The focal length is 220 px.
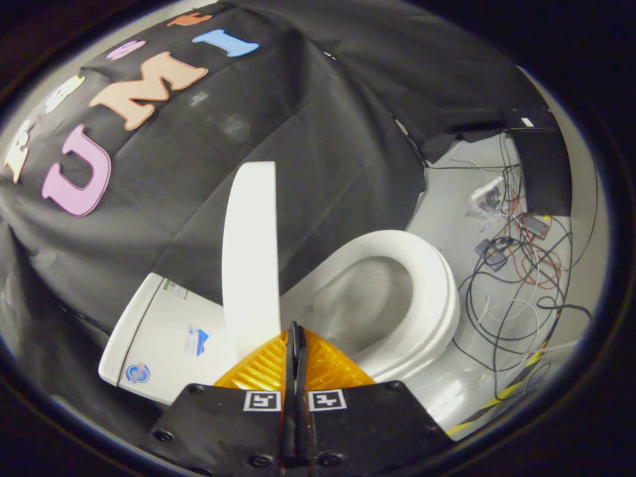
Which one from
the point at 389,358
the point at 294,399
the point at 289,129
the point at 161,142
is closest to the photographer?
the point at 294,399

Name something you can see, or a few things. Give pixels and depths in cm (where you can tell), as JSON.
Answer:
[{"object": "tank", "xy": [159, 338], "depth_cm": 27.5}, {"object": "floor", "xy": [448, 198], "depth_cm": 81.9}, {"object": "seat", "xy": [431, 299], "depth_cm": 26.0}, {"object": "toilet lid", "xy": [250, 258]}]

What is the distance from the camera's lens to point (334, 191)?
2.496 feet

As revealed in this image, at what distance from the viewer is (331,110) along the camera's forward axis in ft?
2.32

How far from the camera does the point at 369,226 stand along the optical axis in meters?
0.84

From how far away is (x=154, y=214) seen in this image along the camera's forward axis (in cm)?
51.2

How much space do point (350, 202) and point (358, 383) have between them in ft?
2.49

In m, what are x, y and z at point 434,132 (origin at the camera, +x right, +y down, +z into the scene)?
(0.646, -0.664, 0.921)

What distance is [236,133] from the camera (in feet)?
1.89

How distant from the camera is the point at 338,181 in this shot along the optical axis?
2.493ft

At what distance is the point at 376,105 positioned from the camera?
79.3 centimetres

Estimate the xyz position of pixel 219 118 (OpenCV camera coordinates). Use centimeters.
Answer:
(-29.5, -43.8, 53.2)

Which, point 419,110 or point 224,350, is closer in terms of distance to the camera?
point 224,350

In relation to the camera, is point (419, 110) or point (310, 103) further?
point (419, 110)

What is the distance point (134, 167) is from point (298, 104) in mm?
606

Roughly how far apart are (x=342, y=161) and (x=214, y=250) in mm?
571

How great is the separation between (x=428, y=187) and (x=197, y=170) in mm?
1000

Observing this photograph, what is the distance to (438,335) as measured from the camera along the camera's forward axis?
0.23 metres
